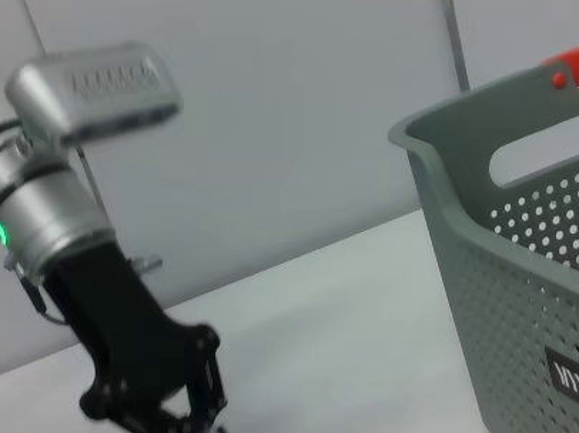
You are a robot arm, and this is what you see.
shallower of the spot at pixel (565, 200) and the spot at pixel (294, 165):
the spot at pixel (565, 200)
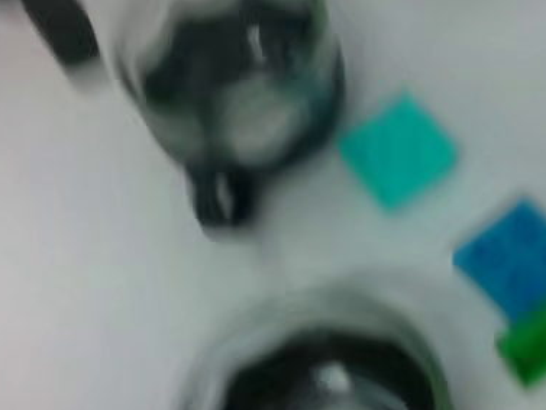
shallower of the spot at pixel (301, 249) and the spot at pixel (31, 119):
the spot at pixel (301, 249)
